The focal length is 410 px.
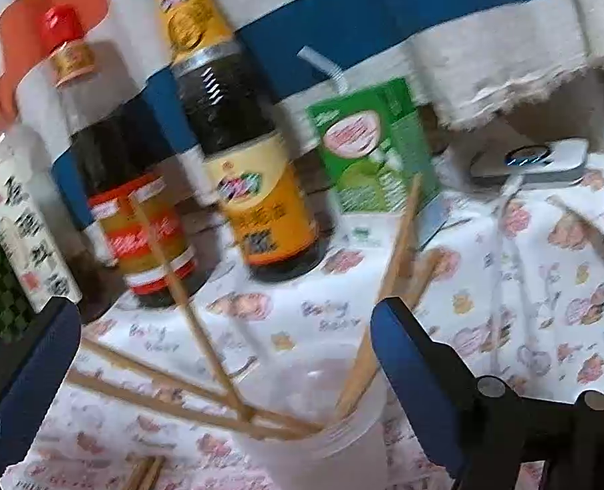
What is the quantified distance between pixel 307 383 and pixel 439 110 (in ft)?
0.661

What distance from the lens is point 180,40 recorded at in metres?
0.234

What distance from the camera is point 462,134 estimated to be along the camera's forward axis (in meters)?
0.338

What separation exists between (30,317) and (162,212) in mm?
182

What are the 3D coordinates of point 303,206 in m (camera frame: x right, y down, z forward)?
(0.001, -0.027, 0.286)

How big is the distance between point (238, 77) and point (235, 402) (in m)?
0.205

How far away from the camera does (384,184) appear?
0.261m

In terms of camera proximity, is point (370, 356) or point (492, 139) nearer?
point (370, 356)

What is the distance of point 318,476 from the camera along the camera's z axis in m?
0.214

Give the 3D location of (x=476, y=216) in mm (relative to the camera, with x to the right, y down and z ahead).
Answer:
(124, -16, 272)

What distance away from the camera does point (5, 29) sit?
250 mm

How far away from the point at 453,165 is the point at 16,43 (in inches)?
15.47

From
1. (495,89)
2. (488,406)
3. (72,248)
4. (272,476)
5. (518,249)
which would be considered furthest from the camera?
(72,248)

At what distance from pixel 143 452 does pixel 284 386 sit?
170 mm

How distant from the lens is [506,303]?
28.5 cm

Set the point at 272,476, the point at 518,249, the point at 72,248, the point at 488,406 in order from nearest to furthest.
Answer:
the point at 488,406
the point at 272,476
the point at 518,249
the point at 72,248

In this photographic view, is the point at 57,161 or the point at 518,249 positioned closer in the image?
the point at 518,249

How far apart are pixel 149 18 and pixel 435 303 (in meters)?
0.290

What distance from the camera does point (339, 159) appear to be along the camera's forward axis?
0.277 meters

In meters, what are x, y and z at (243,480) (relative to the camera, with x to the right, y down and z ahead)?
(-0.039, 0.198, 0.299)

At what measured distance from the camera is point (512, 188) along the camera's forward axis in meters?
0.262

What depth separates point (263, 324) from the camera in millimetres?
282

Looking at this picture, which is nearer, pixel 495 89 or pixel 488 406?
pixel 488 406
